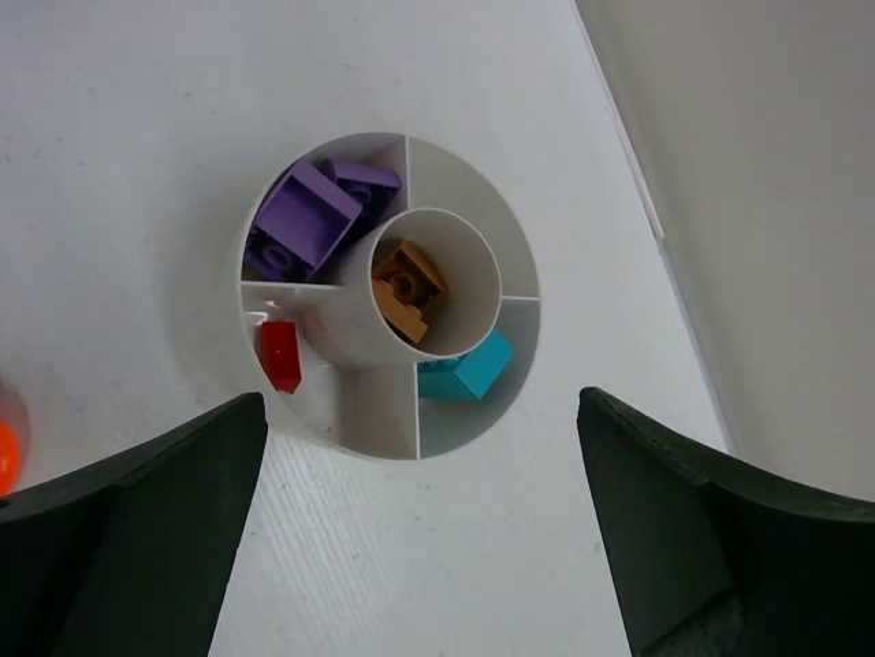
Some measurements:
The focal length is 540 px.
(1) If something struck the purple lego seen at (305,215) on its right as seen in the photo, would the purple lego seen at (305,215) move toward the middle or the edge of the frame?
A: the edge
B: the middle
Solution: A
(2) Suppose the purple lego seen at (305,215) is centered in the frame; which way should the camera turn to center the teal lego seen at (466,377) instead, left or right?
A: right
B: left
Solution: A
(3) Cropping slivers off the image's upper edge, which object is lost sooner, the purple lego seen at (305,215) or the teal lego seen at (466,377)?
A: the teal lego
B: the purple lego
Solution: B
